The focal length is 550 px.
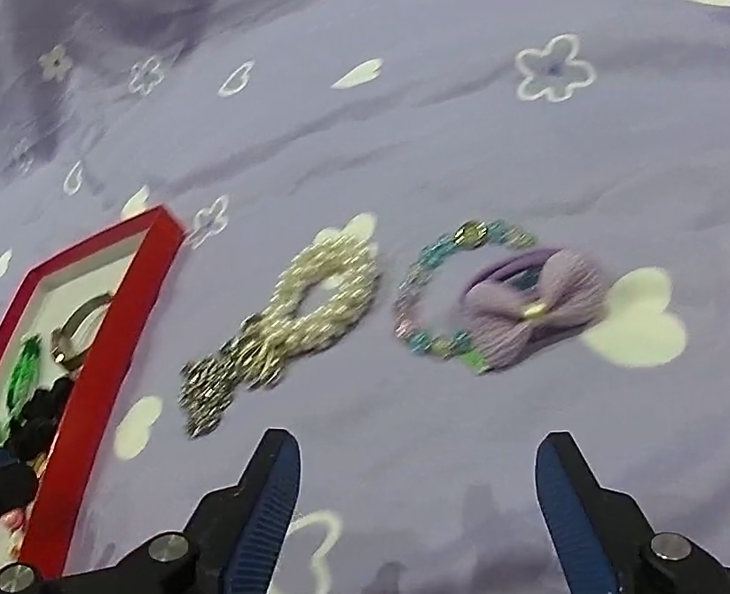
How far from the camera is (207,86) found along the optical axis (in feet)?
1.529

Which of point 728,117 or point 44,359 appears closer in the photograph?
point 728,117

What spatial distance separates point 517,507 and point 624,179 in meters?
0.140

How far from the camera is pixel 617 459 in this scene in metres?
0.146

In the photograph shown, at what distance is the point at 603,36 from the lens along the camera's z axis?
250 mm

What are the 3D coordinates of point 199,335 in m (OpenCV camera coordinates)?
(-0.093, 0.021, 0.295)

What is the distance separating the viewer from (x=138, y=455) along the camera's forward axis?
25.7cm

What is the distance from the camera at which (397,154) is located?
29.0 centimetres

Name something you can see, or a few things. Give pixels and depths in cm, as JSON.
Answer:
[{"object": "purple bedspread", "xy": [710, 187], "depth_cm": 18.3}, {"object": "silver tassel", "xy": [285, 329], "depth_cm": 24.7}, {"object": "lilac bow", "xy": [493, 298], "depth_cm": 18.5}, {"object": "red-rimmed tray", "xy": [96, 375], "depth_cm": 29.3}]

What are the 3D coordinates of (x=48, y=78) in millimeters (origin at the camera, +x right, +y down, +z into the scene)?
(-385, -258, 538)

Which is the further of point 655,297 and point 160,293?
point 160,293

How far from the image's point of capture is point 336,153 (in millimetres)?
321

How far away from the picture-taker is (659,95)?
8.69 inches

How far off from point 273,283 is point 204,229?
111 mm

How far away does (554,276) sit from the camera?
179 mm

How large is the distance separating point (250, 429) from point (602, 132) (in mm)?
208

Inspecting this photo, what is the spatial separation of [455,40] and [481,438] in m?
0.265

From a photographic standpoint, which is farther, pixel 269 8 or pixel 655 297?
pixel 269 8
